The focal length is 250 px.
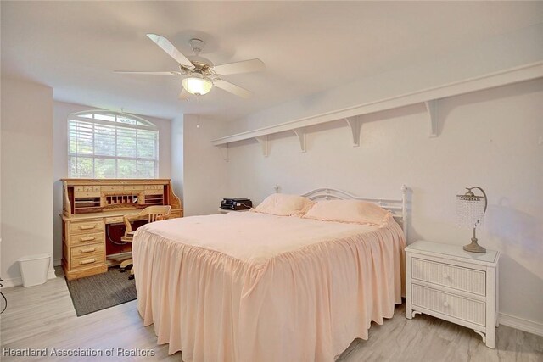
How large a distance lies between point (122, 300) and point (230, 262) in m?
1.97

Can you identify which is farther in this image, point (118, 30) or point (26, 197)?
point (26, 197)

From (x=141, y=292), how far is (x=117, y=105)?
2.93 meters

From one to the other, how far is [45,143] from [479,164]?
4.86 meters

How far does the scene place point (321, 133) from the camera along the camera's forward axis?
3.46m

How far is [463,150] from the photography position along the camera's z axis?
2.32 meters

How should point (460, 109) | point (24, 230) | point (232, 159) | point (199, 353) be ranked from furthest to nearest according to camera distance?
point (232, 159) > point (24, 230) > point (460, 109) > point (199, 353)

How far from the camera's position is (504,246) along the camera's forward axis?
213 centimetres

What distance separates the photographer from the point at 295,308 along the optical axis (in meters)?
1.41

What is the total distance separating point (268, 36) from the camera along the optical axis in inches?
80.4

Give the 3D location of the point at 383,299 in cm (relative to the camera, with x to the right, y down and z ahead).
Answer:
(97, 104, 220)

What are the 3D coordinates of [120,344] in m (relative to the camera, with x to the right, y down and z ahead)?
(-1.16, 1.26, 1.93)

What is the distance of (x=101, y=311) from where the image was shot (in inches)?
95.6

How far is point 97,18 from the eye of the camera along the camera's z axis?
180 cm

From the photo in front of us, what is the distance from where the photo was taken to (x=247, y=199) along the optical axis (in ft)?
14.3

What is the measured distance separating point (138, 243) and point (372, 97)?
2925 mm

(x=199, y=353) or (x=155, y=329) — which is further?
(x=155, y=329)

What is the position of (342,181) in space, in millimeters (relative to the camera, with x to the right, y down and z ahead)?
(909, 0, 3225)

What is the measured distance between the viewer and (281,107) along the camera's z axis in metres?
3.95

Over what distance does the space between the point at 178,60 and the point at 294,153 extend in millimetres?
2282

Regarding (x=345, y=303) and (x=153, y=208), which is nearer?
(x=345, y=303)

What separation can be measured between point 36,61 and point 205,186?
2827 mm

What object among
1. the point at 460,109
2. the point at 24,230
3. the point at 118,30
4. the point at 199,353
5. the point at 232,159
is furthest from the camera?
the point at 232,159
